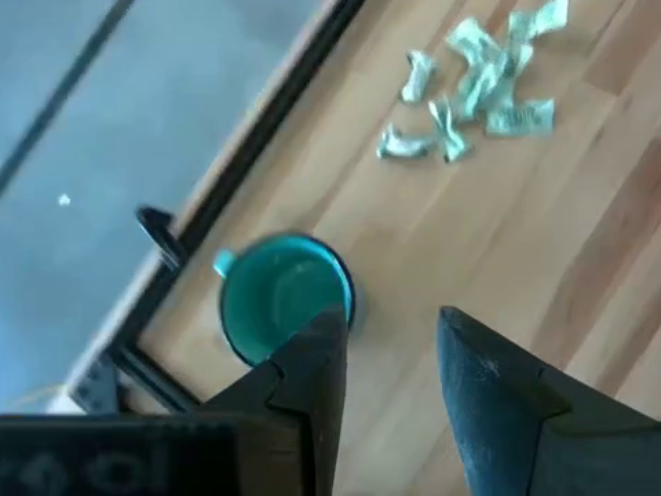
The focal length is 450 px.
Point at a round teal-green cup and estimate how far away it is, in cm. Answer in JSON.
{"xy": [288, 274], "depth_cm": 43.5}
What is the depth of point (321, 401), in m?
0.07
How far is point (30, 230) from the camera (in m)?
1.59
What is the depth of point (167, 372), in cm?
46.0
